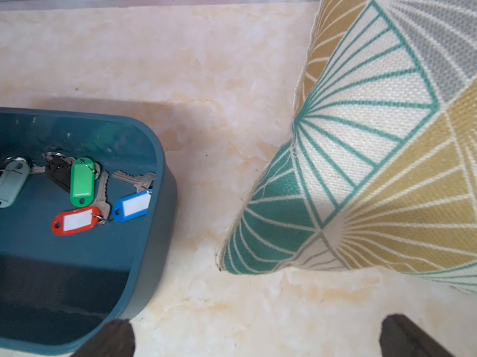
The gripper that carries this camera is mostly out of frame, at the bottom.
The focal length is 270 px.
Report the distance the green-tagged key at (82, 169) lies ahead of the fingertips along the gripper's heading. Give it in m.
I'd say 0.187 m.

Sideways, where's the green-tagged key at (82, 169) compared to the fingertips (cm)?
Just about 17.6 cm to the left.

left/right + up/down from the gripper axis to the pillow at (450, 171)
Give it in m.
Shift 0.087 m to the right and 0.040 m up.

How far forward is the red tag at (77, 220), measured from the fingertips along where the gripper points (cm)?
15.4 cm.

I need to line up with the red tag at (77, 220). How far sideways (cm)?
Probably 17.3 cm to the left.

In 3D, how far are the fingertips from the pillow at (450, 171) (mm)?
107 mm, roughly.

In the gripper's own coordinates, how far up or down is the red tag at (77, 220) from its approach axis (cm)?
The gripper should go 5.6 cm down.

